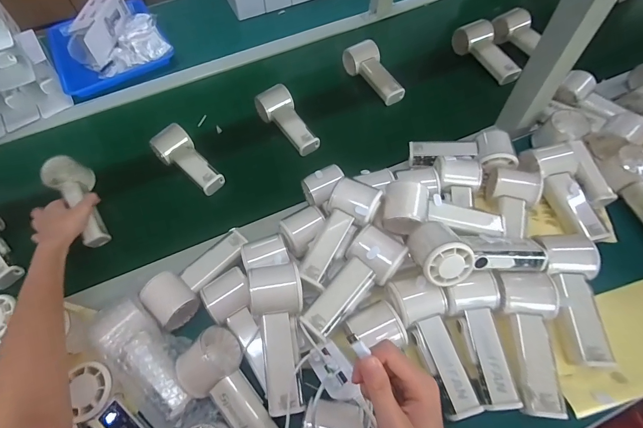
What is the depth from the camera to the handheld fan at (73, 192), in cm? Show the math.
Opposite edges: (53, 156), (110, 241)
Physical span across the line of sight: about 16.1 cm
Span in the image = sqrt((110 - 53)^2 + (241 - 156)^2) = 102 px
Focal length: about 340 px
Distance from the camera = focal length * physical span / span in the image = 340 * 16.1 / 102 = 53.7 cm
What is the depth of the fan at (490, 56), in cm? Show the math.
Opposite edges: (466, 24), (504, 85)
Physical span across the line of sight: about 14.1 cm
Span in the image = sqrt((504 - 466)^2 + (85 - 24)^2) = 72 px
Distance from the camera = focal length * physical span / span in the image = 340 * 14.1 / 72 = 66.6 cm
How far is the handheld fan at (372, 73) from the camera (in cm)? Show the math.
Opposite edges: (353, 45), (390, 105)
Physical span across the line of sight: about 14.0 cm
Span in the image = sqrt((390 - 353)^2 + (105 - 45)^2) = 70 px
Distance from the camera = focal length * physical span / span in the image = 340 * 14.0 / 70 = 68.0 cm
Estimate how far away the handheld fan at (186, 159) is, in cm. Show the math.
Opposite edges: (161, 130), (213, 194)
Physical span across the line of sight: about 14.0 cm
Span in the image = sqrt((213 - 161)^2 + (194 - 130)^2) = 82 px
Distance from the camera = focal length * physical span / span in the image = 340 * 14.0 / 82 = 58.0 cm
